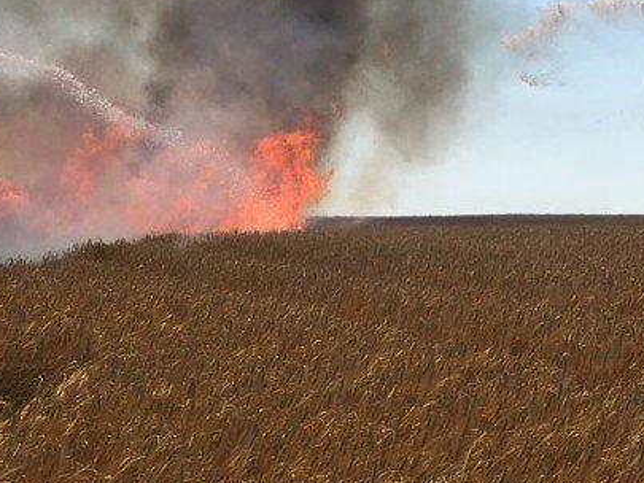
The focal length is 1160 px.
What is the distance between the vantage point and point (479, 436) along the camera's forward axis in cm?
612

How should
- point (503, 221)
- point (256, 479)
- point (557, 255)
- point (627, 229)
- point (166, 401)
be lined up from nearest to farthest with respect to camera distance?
point (256, 479) < point (166, 401) < point (557, 255) < point (627, 229) < point (503, 221)

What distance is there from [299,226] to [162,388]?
3829cm

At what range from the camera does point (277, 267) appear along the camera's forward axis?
19512 mm

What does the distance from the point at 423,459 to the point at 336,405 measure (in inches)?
54.7

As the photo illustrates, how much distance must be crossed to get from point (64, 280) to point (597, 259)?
9.40 meters

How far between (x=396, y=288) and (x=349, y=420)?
8981 millimetres

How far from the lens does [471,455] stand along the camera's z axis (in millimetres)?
5763

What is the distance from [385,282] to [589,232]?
18625 millimetres

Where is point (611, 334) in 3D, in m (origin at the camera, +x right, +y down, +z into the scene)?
(2.74, 0.89, 10.81)

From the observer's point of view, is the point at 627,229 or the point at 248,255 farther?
the point at 627,229

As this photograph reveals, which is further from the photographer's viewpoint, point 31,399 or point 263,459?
point 31,399

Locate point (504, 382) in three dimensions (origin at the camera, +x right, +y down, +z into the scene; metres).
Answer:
(1.24, 0.96, 7.85)

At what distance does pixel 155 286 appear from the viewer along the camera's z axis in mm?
15376

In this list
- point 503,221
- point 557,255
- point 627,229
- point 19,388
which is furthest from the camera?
point 503,221

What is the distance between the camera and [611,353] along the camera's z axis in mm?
9894

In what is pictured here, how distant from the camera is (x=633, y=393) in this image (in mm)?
7879

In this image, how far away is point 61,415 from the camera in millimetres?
6835

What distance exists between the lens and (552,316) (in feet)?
39.8

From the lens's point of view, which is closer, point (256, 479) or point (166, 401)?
point (256, 479)

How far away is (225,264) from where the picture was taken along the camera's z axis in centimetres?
2024

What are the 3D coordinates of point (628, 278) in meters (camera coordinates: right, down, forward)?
(4.42, 0.55, 16.39)

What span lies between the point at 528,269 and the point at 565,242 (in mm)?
9544
